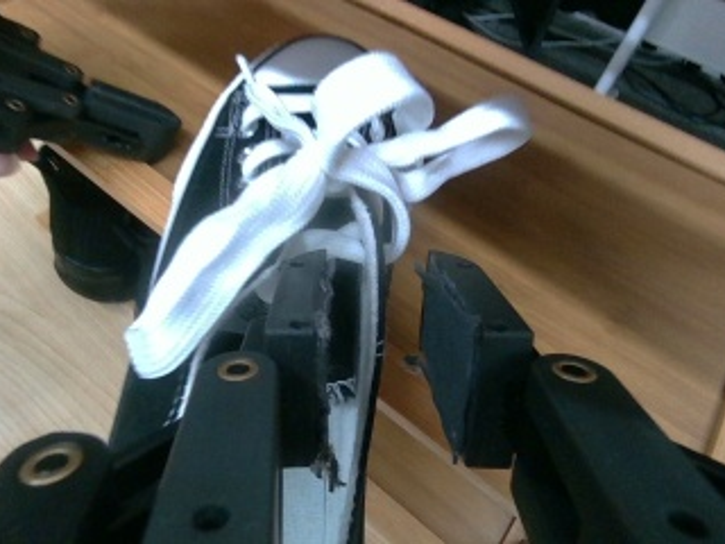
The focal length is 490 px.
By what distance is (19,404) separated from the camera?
333 millimetres

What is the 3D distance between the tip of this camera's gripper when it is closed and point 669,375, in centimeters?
14.8

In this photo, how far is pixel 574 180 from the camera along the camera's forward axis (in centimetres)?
25.3

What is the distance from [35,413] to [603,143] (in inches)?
15.86

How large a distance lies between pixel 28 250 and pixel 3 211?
0.054m

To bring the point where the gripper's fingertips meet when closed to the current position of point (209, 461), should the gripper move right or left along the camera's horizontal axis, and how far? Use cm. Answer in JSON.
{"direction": "left", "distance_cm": 1.8}

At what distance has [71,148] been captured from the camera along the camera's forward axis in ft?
0.726

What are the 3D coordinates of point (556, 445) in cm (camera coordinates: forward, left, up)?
(6.4, -2.4, -2.2)

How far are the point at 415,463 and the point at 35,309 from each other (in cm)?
31.7

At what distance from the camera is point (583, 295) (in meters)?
0.214

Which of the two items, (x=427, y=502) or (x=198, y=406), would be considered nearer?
(x=198, y=406)

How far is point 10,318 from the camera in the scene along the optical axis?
14.47 inches

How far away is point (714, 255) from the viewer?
0.769 ft

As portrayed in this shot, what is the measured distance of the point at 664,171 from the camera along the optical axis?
26.4 cm

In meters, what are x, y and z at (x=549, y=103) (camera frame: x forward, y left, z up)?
(0.286, -0.105, 0.096)

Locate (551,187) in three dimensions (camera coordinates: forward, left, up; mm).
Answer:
(249, -92, 42)

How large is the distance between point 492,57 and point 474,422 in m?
0.275

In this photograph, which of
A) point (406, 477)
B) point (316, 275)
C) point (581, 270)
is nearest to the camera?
point (316, 275)

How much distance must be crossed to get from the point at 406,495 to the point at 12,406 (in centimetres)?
28.4

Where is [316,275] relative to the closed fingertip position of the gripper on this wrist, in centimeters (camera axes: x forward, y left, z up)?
(-2.0, 1.0, 0.6)

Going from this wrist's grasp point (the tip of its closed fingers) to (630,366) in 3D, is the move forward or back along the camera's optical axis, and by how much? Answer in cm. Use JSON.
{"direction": "forward", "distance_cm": 8.5}

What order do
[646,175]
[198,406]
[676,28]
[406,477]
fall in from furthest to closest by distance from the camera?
[676,28] → [406,477] → [646,175] → [198,406]

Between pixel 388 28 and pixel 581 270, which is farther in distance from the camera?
pixel 388 28

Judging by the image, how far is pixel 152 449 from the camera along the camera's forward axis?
0.203 feet

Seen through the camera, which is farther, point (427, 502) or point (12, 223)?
point (12, 223)

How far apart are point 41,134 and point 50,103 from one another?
0.054ft

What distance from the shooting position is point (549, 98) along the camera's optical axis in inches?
11.31
